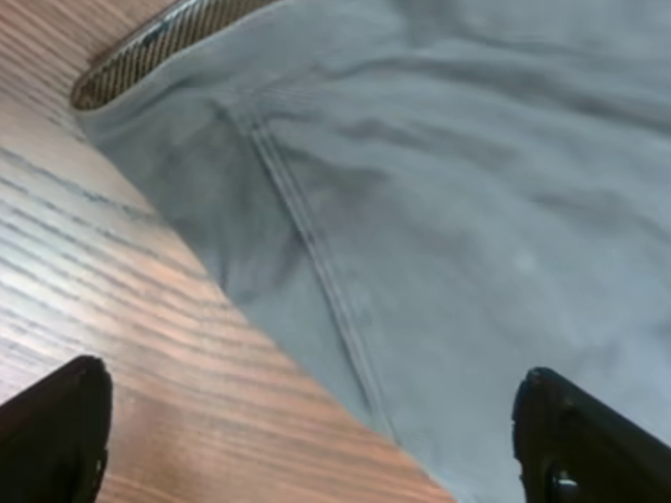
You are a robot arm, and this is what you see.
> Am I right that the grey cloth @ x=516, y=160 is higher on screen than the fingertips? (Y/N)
Y
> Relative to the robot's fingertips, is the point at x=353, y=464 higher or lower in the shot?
lower
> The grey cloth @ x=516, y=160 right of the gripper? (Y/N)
Y
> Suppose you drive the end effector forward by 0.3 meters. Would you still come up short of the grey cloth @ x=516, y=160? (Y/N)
N
